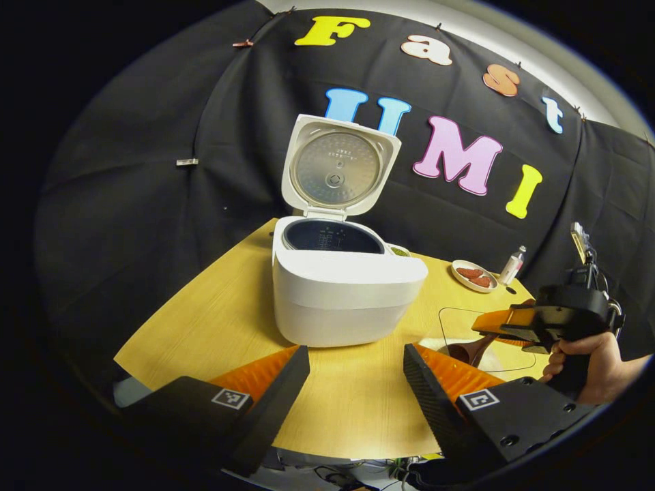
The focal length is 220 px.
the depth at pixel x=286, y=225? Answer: 45.7 centimetres
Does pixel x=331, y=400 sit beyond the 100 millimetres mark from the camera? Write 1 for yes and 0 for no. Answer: 1
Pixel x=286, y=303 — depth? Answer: 28.1 centimetres
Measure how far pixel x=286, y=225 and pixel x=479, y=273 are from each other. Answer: 75.0 centimetres
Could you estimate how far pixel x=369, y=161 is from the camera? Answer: 45.6 centimetres
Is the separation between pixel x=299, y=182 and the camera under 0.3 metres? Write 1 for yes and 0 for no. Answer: 0
